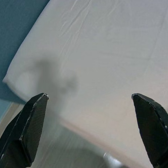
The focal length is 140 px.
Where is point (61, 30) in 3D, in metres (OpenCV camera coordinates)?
(-0.072, -0.169, 0.447)

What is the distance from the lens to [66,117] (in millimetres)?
358

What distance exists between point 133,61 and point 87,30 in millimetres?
170

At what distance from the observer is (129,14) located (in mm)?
424

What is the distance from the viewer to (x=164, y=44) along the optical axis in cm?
36.4

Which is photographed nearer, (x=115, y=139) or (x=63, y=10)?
(x=115, y=139)

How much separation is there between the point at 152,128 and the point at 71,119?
284 mm

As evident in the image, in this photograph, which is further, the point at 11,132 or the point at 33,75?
the point at 33,75

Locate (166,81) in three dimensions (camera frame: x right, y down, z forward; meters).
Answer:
(0.187, -0.005, 0.324)

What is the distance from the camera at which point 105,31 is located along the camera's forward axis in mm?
415

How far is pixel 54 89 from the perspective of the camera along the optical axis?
0.384 m

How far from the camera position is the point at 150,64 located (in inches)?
13.74

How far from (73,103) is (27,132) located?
11.36 inches

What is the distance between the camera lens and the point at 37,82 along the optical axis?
15.95 inches

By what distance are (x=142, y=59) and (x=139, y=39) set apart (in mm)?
64

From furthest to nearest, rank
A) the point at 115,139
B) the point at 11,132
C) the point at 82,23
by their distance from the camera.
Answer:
1. the point at 82,23
2. the point at 115,139
3. the point at 11,132

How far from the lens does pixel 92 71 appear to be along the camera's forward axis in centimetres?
37.5
